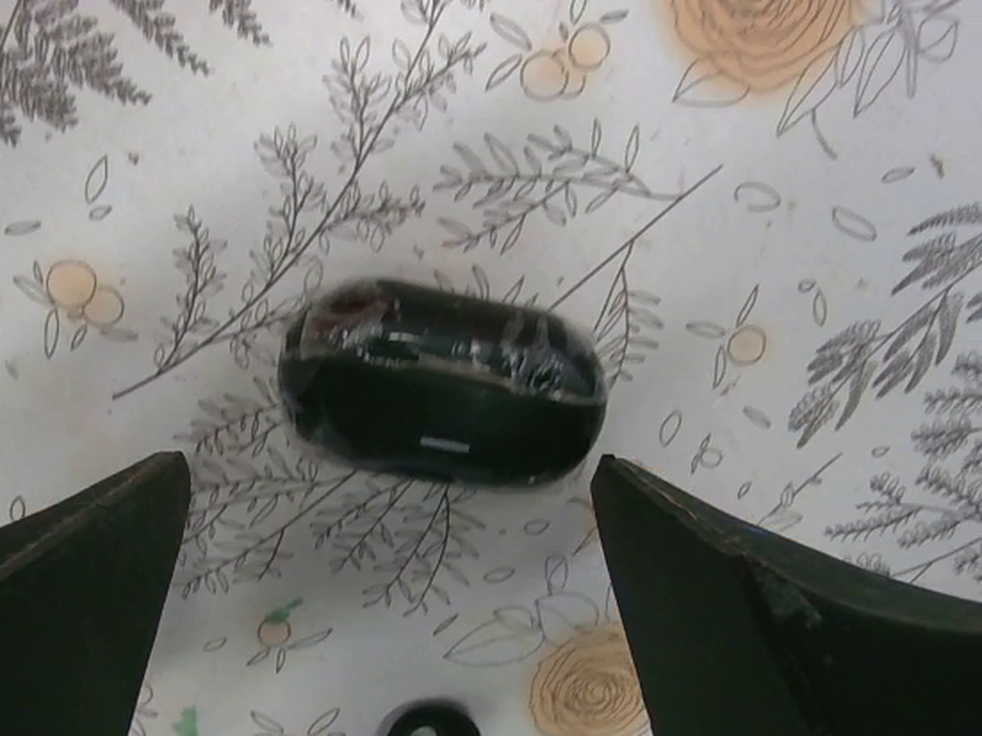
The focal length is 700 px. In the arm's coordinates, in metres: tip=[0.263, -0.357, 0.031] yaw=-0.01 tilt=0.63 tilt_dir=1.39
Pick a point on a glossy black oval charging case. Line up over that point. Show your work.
Glossy black oval charging case: at (409, 380)
Spot straight below the gripper: (391, 472)
Gap right in the image: about 0.002 m
Gap up in the image: about 0.024 m
Image right, in the arm's axes = (cos(yaw), sin(yaw)) = (cos(-0.01), sin(-0.01)) = (1.000, -0.010)
Image up, in the arm's axes = (-sin(yaw), cos(yaw)) = (0.010, 1.000)
Move = gap right * image right + gap up * image up = 0.002 * (1.000, -0.010) + 0.024 * (0.010, 1.000) = (0.002, 0.024) m
Target = tip + move = (0.263, -0.357) + (0.002, 0.024) = (0.265, -0.333) m
Distance to move = sqrt(0.002^2 + 0.024^2) = 0.024 m
Lined up before moving (within 0.02 m)? 0.024 >= 0.02, so no
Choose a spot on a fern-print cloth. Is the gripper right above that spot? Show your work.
Fern-print cloth: at (113, 157)
Spot straight below the gripper: (391, 472)
Gap right in the image: about -0.054 m
Gap up in the image: about 0.064 m
Image right, in the arm's axes = (cos(yaw), sin(yaw)) = (cos(-0.01), sin(-0.01)) = (1.000, -0.010)
Image up, in the arm's axes = (-sin(yaw), cos(yaw)) = (0.010, 1.000)
Move = gap right * image right + gap up * image up = -0.054 * (1.000, -0.010) + 0.064 * (0.010, 1.000) = (-0.053, 0.065) m
Target = tip + move = (0.263, -0.357) + (-0.053, 0.065) = (0.210, -0.292) m
Distance to move = sqrt((-0.053)^2 + 0.065^2) = 0.084 m
Lined up (within 0.02 m)? 0.084 >= 0.02, so no
